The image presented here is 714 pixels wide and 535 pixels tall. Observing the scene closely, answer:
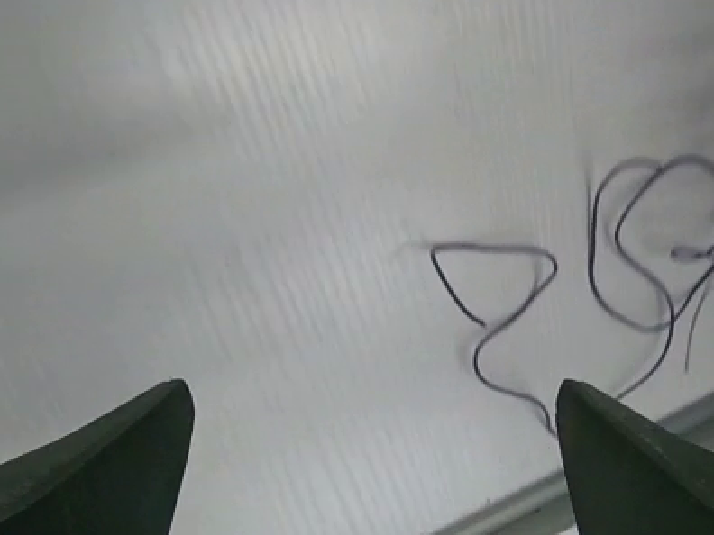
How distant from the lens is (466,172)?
0.29m

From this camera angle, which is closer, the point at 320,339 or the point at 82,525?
the point at 82,525

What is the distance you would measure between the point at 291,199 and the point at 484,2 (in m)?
0.10

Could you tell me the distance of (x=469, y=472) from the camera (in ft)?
1.09

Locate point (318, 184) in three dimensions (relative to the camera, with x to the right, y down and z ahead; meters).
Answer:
(-0.016, -0.031, 0.270)

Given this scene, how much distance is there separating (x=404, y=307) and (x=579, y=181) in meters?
0.10

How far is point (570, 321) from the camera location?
12.90 inches

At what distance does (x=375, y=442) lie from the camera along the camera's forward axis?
0.31 meters

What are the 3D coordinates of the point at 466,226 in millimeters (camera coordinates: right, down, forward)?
(44, -17, 295)

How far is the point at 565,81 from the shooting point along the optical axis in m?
0.29

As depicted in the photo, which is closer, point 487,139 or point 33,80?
point 33,80

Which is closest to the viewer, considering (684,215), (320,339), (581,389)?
(581,389)

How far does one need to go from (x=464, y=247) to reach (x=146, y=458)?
7.80 inches

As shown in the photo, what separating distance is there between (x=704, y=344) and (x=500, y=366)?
12.4 centimetres

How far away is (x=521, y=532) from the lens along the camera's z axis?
13.99 inches

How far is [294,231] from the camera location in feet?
0.89

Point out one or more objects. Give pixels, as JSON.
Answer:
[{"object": "purple strands", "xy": [493, 296]}]

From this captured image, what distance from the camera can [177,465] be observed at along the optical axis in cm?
13.9
